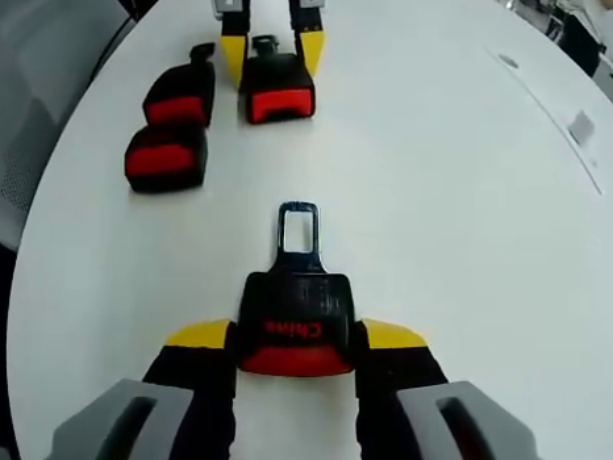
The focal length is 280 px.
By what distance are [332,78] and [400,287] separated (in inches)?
8.01

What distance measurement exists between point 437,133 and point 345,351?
197 mm

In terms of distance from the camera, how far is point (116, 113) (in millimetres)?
207

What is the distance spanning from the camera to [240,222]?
161 millimetres

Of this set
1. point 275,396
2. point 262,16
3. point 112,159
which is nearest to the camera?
point 275,396

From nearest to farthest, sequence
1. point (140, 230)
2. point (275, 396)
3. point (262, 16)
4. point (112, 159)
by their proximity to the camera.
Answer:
point (275, 396) < point (140, 230) < point (112, 159) < point (262, 16)

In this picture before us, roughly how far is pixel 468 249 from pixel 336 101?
160 mm

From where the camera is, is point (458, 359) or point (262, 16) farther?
point (262, 16)

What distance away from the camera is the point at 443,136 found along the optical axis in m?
0.214

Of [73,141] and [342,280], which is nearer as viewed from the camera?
[342,280]

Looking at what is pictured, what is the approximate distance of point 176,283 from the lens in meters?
0.140

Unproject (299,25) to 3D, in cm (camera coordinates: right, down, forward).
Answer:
(-0.2, -16.5, 18.3)

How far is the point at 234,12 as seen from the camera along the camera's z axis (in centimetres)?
16.9

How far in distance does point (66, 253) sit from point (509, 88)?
0.538 m

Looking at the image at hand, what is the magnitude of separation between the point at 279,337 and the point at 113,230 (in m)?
0.130

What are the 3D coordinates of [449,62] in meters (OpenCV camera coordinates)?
(0.201, -0.220, 0.294)

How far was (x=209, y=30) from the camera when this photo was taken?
29.6 centimetres

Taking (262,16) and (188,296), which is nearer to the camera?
(188,296)

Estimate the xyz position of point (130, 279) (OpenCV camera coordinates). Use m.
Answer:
(-0.101, 0.031, 0.138)

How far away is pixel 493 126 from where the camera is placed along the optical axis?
233mm

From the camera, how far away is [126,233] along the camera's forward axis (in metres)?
0.151

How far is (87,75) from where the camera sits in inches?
10.12

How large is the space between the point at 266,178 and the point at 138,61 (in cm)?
26.6
